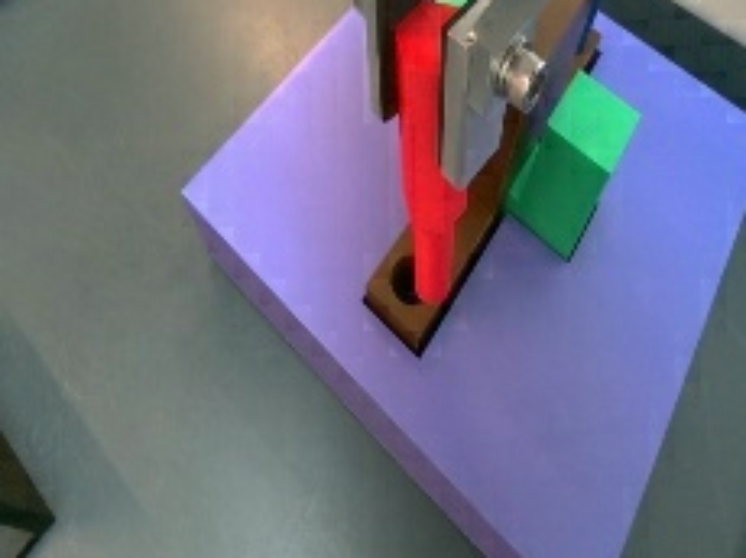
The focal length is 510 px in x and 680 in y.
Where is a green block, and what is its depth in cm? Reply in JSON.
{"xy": [559, 183], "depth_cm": 22.1}
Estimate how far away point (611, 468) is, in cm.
21.0
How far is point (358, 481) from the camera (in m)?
0.25
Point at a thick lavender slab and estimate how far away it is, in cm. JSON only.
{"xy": [536, 416], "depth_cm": 21.6}
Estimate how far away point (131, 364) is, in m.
0.27
